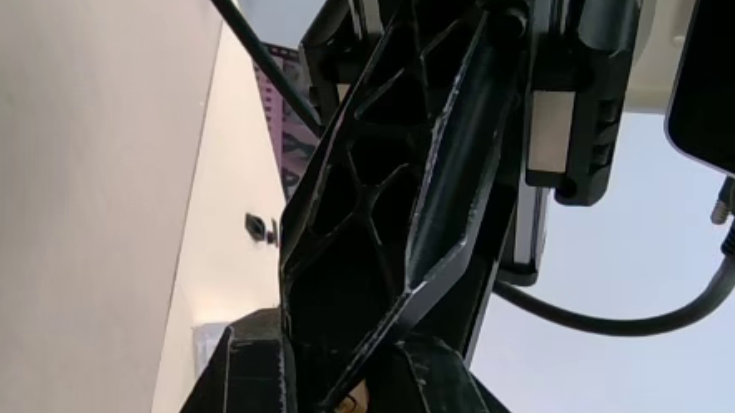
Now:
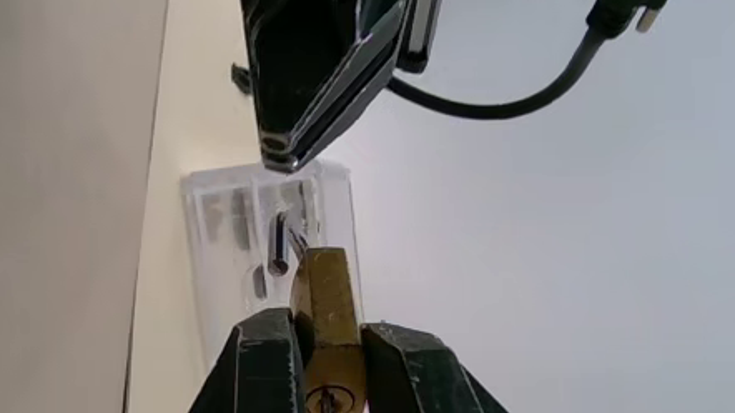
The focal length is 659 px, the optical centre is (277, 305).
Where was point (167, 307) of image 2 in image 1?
out of view
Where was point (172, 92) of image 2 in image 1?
[194, 244]
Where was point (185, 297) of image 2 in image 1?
out of view
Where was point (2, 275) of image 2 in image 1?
out of view
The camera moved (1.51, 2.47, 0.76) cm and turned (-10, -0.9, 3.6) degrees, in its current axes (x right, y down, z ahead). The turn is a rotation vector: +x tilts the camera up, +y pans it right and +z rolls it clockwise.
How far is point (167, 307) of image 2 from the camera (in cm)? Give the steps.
Same point in image 1: out of view, so can't triangulate
Estimated depth ≈ 41.7 cm
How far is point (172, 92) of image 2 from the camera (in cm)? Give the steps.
Same point in image 1: (194, 244)
Lens distortion: small
With the camera's turn undone = (194, 244) rotated by (10, 0.9, -3.6) degrees = (195, 130)
Shift in y = 130 - 92 = 38 px
Pixels from centre = 130 - 305 = -175 px
Depth = (focal length × move down - pixels from centre × move ahead) / shift = (659 × 2.47 - (-175) × 0.76) / 38 = (1627.73 - (-133)) / 38 = 1760.73 / 38 = 46.3 cm
